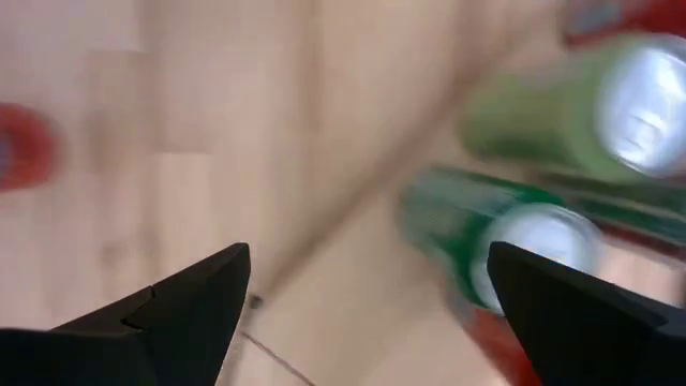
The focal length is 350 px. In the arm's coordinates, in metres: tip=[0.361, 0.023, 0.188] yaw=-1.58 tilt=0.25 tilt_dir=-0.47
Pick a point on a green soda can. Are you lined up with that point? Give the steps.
Green soda can: at (467, 209)
Going straight down, the gripper lands at: (328, 186)
Offset right in the picture ≈ 0.058 m
Offset up in the picture ≈ 0.004 m
Picture right, in the arm's axes = (cos(yaw), sin(yaw)) = (cos(-1.58), sin(-1.58)) = (-0.009, -1.000)
Picture up, in the arm's axes = (-sin(yaw), cos(yaw)) = (1.000, -0.009)
Move = offset right × picture right + offset up × picture up = 0.058 × (-0.009, -1.000) + 0.004 × (1.000, -0.009) = (0.003, -0.058) m
New position = tip + move = (0.361, 0.023) + (0.003, -0.058) = (0.364, -0.035) m
Distance to move = √(0.003² + (-0.058)²) = 0.058 m
Lined up (within 0.02 m)? 0.058 ≥ 0.02, so no
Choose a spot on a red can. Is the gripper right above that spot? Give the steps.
Red can: at (596, 17)
Going straight down, the gripper lands at: (328, 186)
Offset right in the picture ≈ 0.166 m
Offset up in the picture ≈ 0.116 m
Picture right, in the arm's axes = (cos(yaw), sin(yaw)) = (cos(-1.58), sin(-1.58)) = (-0.009, -1.000)
Picture up, in the arm's axes = (-sin(yaw), cos(yaw)) = (1.000, -0.009)
Move = offset right × picture right + offset up × picture up = 0.166 × (-0.009, -1.000) + 0.116 × (1.000, -0.009) = (0.115, -0.167) m
New position = tip + move = (0.361, 0.023) + (0.115, -0.167) = (0.476, -0.144) m
Distance to move = √(0.115² + (-0.167)²) = 0.203 m
Lined up (within 0.02 m)? 0.203 ≥ 0.02, so no
